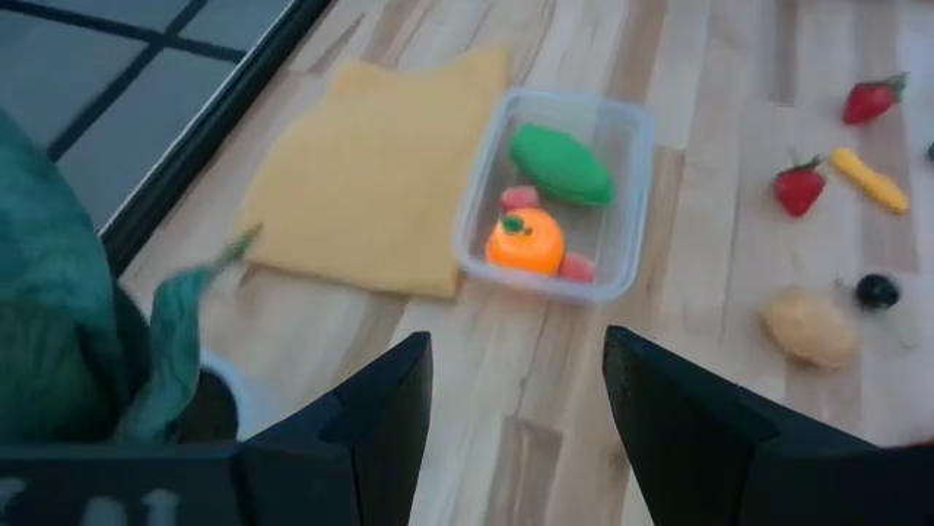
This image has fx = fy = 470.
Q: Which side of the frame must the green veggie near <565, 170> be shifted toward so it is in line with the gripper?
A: Left
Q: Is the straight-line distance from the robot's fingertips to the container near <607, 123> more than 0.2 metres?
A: Yes
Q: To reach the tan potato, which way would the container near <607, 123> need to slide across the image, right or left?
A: Right
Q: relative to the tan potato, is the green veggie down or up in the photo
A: Up
